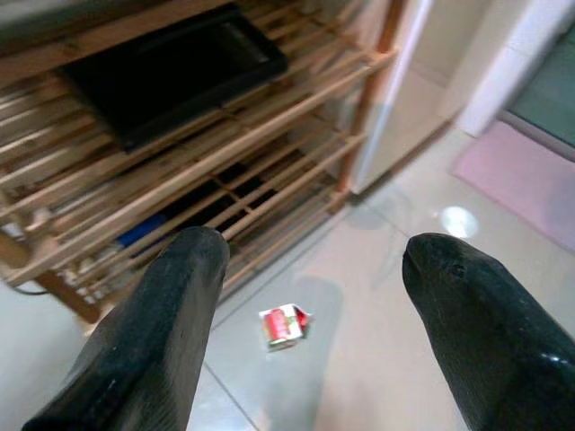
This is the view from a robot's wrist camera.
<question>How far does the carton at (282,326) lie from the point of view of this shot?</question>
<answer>72.5 centimeters</answer>
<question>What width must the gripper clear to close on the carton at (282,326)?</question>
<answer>9.6 centimeters</answer>
